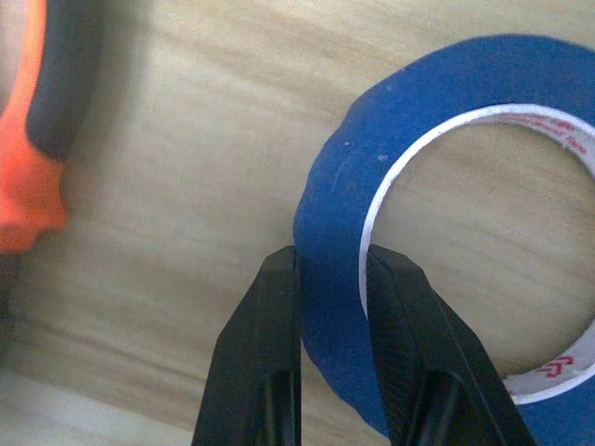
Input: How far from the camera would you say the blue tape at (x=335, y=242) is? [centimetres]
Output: 9.3
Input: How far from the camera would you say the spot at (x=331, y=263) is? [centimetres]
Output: 9.3
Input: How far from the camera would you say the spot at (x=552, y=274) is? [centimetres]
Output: 10.9
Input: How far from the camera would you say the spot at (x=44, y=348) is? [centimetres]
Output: 11.2
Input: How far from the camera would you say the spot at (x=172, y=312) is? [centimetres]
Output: 11.1
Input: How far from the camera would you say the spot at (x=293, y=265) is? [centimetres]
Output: 8.3
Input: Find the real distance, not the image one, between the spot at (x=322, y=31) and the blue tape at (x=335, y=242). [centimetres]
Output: 6.1
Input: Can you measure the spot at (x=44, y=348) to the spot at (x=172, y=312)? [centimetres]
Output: 4.2
